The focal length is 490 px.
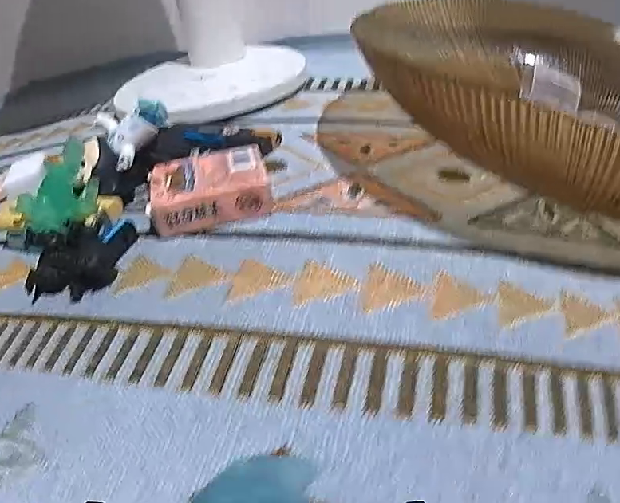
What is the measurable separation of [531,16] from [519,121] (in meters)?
0.242

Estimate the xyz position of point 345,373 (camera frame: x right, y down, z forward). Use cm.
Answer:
(1.2, 4.0, 16.0)

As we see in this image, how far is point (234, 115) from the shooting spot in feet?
1.116

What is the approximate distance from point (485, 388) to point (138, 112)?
0.688 feet

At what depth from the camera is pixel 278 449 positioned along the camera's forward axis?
5.47 inches

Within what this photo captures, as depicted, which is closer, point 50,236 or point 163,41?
point 50,236

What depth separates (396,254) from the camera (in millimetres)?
207

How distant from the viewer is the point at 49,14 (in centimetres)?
45.3

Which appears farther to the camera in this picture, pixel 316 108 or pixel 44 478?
pixel 316 108

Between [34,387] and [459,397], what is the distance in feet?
0.516

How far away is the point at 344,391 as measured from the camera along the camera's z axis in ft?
0.505

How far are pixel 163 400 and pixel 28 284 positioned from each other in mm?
97

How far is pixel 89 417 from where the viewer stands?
152 millimetres

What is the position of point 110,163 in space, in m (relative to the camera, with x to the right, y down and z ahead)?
(-0.101, -0.051, 0.241)

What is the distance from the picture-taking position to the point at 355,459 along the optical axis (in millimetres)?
135

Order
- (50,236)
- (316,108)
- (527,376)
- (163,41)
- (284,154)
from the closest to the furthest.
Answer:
(527,376) → (50,236) → (284,154) → (316,108) → (163,41)

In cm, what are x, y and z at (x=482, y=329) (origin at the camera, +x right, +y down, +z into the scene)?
(6.3, 2.6, 17.2)

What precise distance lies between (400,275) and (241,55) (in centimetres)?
29.1

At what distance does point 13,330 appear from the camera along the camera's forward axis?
7.58 inches

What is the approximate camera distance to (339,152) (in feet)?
0.933

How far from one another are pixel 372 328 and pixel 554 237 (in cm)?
10.8

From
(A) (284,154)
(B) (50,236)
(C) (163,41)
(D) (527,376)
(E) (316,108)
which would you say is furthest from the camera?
(C) (163,41)

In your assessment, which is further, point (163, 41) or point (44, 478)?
point (163, 41)
